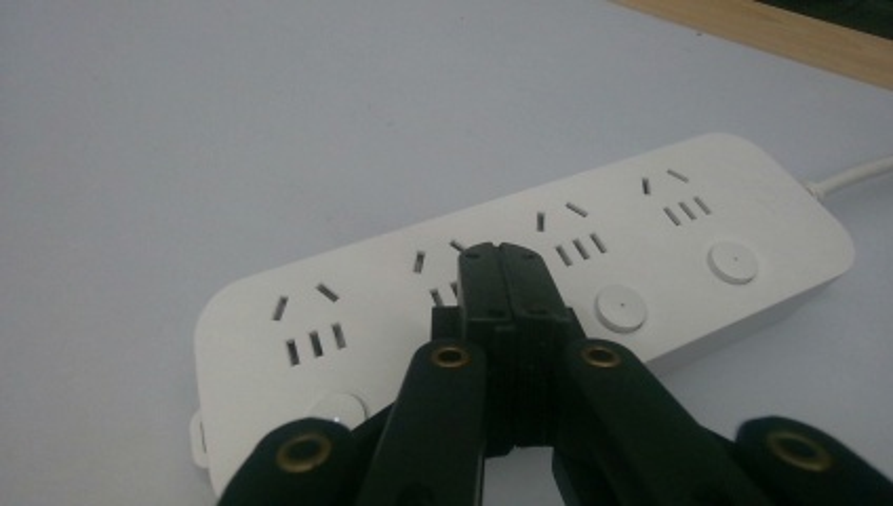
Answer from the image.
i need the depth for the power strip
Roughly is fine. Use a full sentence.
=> From where the picture was taken, the power strip is about 13 cm away.
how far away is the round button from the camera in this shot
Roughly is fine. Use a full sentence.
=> The distance from the camera to the round button is 13 cm.
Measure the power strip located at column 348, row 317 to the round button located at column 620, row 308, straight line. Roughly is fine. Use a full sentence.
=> A string stretched from the power strip to the round button would measure 8 cm.
